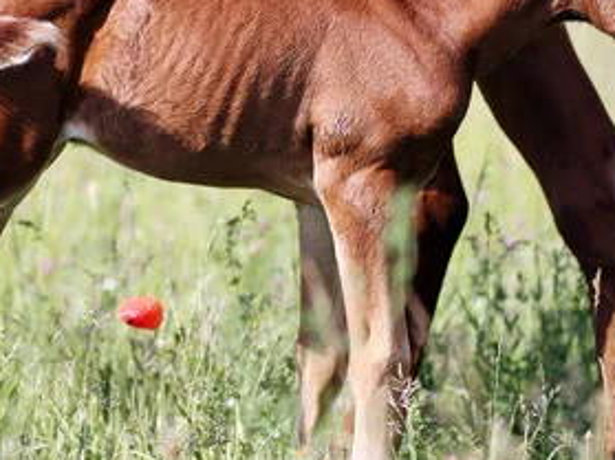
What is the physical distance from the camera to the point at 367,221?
6527 mm

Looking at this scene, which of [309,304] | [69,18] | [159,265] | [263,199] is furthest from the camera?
[263,199]

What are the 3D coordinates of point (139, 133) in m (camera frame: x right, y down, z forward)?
(-0.28, -0.16, 6.49)

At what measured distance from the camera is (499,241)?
9793 millimetres

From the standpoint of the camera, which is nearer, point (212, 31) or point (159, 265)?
point (212, 31)

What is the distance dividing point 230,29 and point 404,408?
0.81 m

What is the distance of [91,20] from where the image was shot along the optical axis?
6.38 metres

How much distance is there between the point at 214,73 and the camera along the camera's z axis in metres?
6.47

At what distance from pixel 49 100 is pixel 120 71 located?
0.49ft

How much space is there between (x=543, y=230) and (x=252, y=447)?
372 cm

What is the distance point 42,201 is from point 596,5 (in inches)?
179

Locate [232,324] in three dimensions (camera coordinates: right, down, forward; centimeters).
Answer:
(-18, 23, 954)

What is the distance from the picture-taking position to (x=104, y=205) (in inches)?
452

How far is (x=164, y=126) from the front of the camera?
21.3ft

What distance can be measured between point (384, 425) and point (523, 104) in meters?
1.39

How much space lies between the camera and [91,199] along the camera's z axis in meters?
10.6

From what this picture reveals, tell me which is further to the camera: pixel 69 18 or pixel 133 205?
pixel 133 205

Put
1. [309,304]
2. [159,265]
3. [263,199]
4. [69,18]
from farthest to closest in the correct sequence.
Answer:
[263,199] > [159,265] > [309,304] > [69,18]

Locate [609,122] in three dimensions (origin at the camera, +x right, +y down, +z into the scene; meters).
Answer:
(0.62, -0.22, 7.97)

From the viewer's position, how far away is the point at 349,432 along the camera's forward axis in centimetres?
777

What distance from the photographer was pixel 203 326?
7.91 m

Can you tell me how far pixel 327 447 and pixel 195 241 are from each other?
380 centimetres

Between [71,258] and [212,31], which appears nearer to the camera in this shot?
[212,31]
